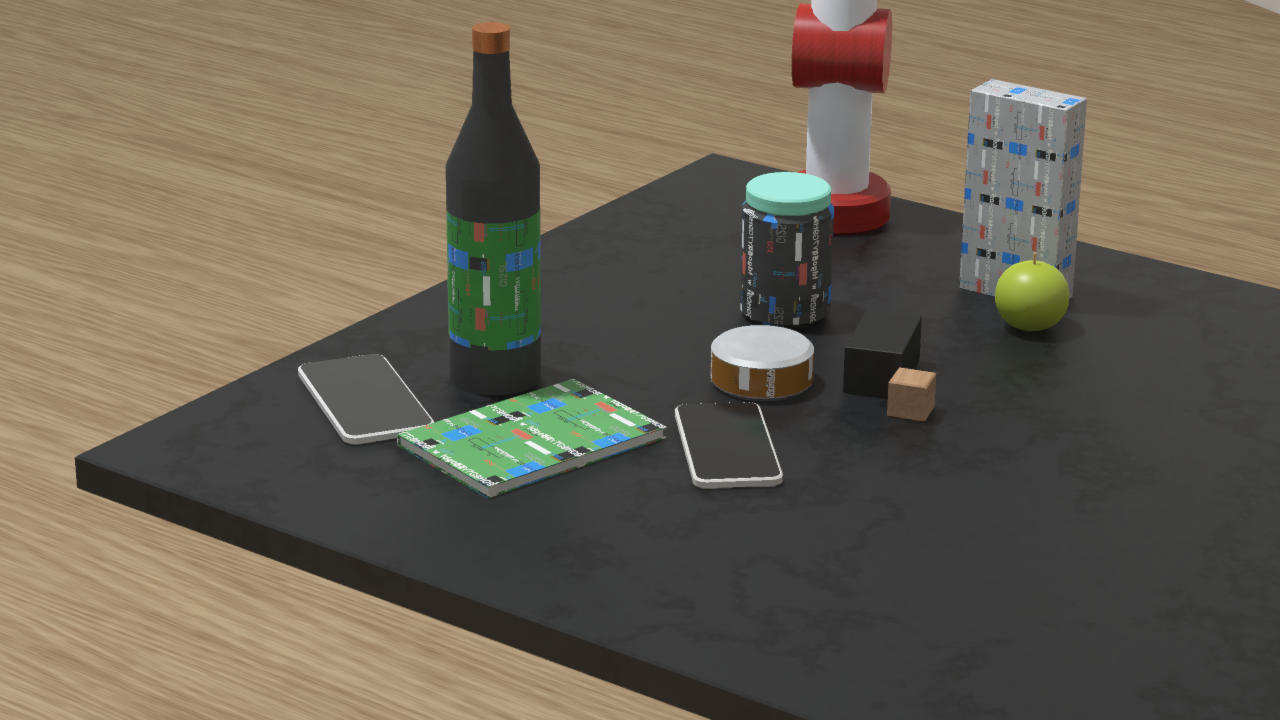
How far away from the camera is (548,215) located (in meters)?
4.591

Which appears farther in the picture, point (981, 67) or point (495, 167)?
point (981, 67)

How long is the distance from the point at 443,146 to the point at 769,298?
2.472m

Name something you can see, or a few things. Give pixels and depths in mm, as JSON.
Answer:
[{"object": "bottle", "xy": [493, 234], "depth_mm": 2303}, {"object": "can", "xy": [762, 363], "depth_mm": 2338}]

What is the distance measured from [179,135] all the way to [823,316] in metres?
2.633

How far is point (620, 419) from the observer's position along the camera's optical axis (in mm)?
2294

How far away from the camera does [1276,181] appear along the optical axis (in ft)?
15.638

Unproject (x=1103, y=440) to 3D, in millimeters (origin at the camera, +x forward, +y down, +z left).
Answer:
(2289, 64, -368)

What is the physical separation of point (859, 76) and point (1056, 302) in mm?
320

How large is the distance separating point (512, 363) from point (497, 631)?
0.369 metres

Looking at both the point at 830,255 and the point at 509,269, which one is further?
the point at 830,255

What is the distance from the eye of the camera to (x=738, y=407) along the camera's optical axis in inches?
91.38

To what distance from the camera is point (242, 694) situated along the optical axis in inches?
125.97

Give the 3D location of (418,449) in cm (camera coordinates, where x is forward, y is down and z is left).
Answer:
(225.0, 7.0, 17.3)

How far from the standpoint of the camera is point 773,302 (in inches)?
97.62

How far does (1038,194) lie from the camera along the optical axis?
250.3cm

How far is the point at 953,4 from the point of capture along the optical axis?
5695mm

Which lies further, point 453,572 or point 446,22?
point 446,22
